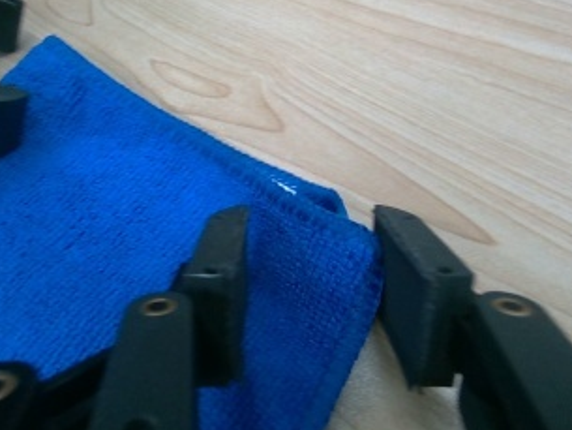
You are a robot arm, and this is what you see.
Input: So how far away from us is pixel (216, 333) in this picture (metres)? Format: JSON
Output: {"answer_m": 0.072}
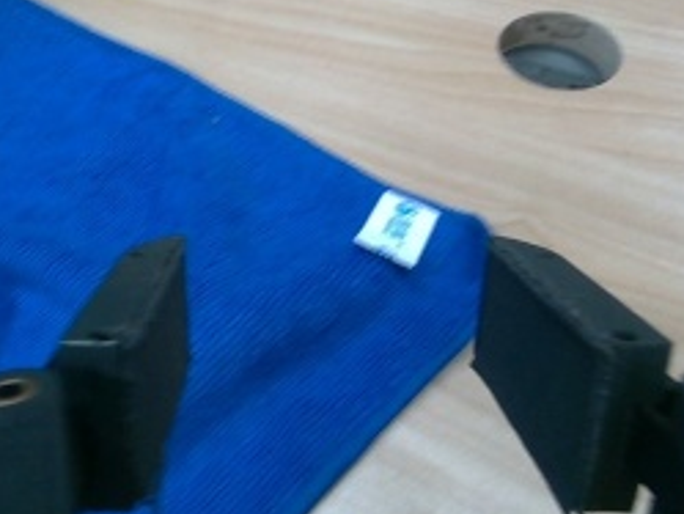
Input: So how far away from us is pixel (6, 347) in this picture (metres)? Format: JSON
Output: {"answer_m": 0.182}
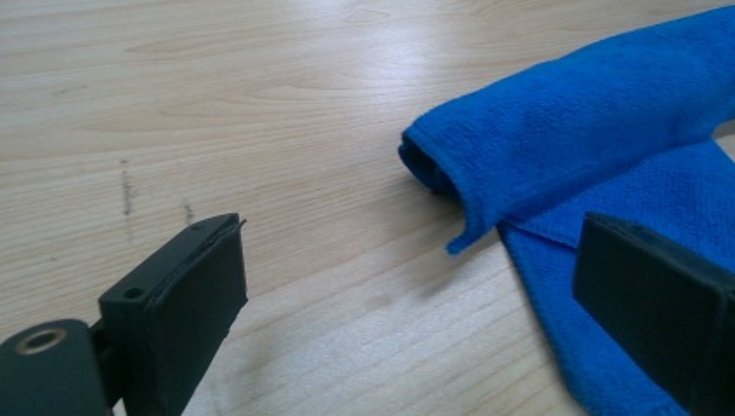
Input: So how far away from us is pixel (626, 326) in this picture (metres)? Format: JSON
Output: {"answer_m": 0.078}
